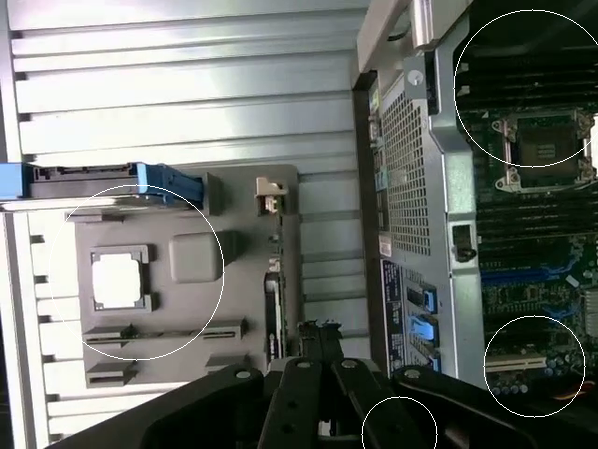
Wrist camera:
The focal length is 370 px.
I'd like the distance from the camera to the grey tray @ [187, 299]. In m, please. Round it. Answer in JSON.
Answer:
{"answer_m": 0.36}
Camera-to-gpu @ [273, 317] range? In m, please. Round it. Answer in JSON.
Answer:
{"answer_m": 0.29}
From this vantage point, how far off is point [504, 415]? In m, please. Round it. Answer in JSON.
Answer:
{"answer_m": 0.08}
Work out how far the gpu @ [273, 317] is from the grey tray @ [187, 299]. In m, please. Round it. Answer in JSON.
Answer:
{"answer_m": 0.12}
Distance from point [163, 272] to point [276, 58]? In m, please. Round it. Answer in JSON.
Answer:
{"answer_m": 0.24}
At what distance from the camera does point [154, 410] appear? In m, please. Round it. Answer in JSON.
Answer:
{"answer_m": 0.08}
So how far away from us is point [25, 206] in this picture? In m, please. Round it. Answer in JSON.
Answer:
{"answer_m": 0.21}
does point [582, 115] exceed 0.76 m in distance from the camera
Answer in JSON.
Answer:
{"answer": false}
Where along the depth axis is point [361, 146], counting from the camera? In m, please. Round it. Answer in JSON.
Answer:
{"answer_m": 0.35}
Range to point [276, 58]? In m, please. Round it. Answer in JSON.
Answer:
{"answer_m": 0.36}
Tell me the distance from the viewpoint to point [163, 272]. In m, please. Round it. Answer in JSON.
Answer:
{"answer_m": 0.36}
